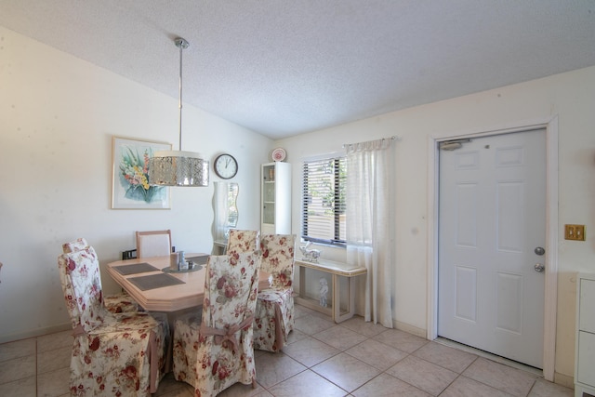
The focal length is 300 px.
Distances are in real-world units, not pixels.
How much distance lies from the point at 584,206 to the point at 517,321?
3.48 ft

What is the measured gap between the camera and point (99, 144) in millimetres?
3379

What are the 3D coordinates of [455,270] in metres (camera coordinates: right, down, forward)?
(1.53, 0.69, 2.92)

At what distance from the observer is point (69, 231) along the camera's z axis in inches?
126

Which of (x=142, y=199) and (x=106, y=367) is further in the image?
(x=142, y=199)

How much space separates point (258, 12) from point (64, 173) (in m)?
2.64

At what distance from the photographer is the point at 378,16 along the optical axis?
6.35 feet

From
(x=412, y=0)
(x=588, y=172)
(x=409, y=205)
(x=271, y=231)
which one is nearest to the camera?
(x=412, y=0)

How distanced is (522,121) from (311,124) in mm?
2284

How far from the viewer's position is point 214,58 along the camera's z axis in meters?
2.76

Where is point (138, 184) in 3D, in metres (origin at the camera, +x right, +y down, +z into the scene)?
(-1.89, -0.17, 3.60)

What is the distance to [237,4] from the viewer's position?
6.73 feet

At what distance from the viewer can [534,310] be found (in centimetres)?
245

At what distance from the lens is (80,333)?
2.00 metres

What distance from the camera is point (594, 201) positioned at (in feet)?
7.01

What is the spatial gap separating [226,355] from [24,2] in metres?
3.19

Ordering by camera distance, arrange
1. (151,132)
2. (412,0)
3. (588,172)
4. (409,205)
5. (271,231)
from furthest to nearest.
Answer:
(271,231)
(151,132)
(409,205)
(588,172)
(412,0)

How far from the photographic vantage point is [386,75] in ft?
8.55

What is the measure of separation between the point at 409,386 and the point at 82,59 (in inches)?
173

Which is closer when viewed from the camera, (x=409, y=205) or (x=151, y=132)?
(x=409, y=205)

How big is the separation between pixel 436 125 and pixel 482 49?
0.92 m

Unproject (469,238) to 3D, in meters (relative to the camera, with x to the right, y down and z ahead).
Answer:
(1.61, 0.37, 2.83)
